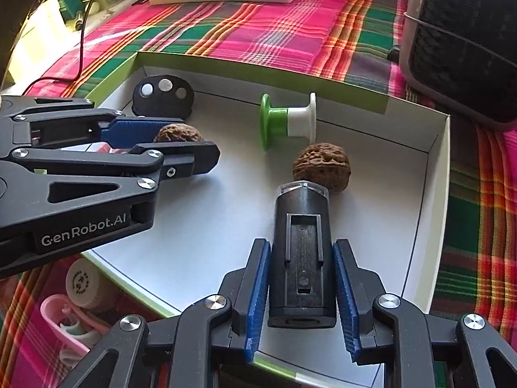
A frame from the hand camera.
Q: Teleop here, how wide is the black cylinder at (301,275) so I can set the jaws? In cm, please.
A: 2.4
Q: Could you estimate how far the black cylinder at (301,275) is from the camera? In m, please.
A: 0.103
